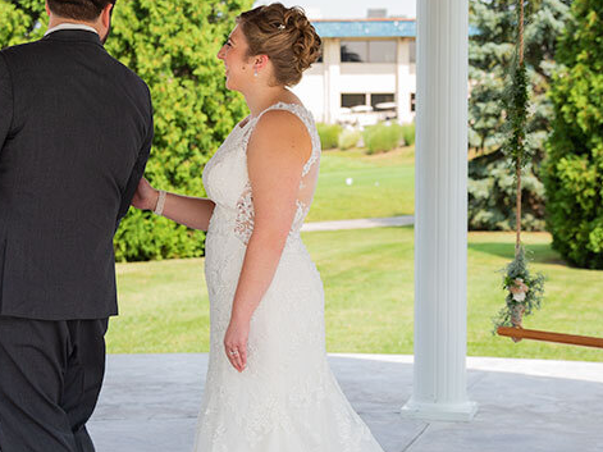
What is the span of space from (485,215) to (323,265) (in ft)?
7.27

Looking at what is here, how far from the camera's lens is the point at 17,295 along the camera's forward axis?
3.33 m

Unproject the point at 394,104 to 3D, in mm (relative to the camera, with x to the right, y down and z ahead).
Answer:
(1522, -1997, 20584)

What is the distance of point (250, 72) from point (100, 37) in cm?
45

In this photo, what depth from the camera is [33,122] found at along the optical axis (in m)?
3.34

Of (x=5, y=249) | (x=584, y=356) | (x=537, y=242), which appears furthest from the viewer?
(x=537, y=242)

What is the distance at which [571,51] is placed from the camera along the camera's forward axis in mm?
13983

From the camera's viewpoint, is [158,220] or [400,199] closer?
[158,220]

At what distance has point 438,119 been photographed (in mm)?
6174

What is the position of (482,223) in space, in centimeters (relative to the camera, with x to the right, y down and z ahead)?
(236, -4, 1671)

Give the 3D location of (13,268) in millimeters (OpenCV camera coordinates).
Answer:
(-779, 115, 3336)

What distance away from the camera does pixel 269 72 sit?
3.68 meters

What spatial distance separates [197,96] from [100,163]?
1035cm

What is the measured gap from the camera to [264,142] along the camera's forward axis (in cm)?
357

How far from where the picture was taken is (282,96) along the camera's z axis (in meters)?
3.70

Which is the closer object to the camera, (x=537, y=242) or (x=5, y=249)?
(x=5, y=249)

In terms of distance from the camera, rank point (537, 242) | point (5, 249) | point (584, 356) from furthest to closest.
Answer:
point (537, 242), point (584, 356), point (5, 249)

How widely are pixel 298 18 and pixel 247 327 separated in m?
0.91

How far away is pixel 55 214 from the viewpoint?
3.38 m

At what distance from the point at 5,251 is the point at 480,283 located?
505 inches

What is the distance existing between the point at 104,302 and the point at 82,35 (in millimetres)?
753

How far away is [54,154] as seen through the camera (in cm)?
336

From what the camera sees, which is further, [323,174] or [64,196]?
[323,174]
